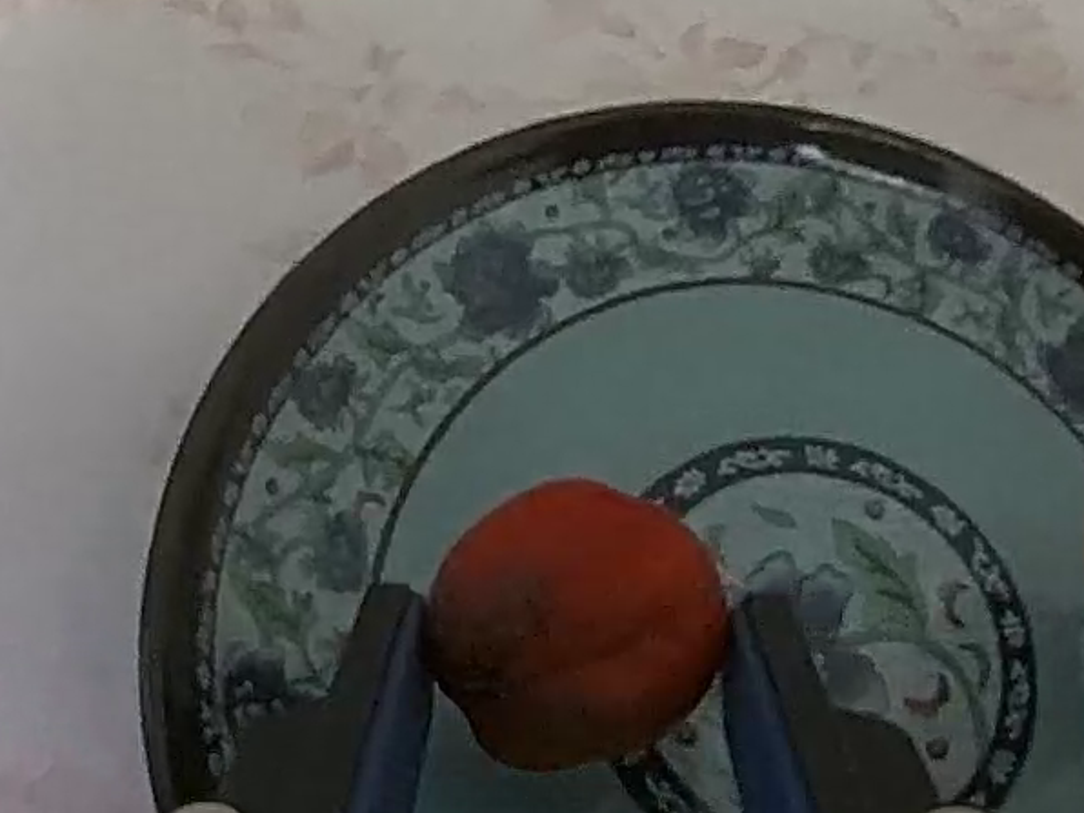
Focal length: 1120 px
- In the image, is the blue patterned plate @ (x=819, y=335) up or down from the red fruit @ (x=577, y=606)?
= up
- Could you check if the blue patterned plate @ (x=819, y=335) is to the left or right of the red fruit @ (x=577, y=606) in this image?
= right
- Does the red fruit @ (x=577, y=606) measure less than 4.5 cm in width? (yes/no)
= yes
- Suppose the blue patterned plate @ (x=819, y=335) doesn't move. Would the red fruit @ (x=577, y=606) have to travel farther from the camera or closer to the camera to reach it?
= farther
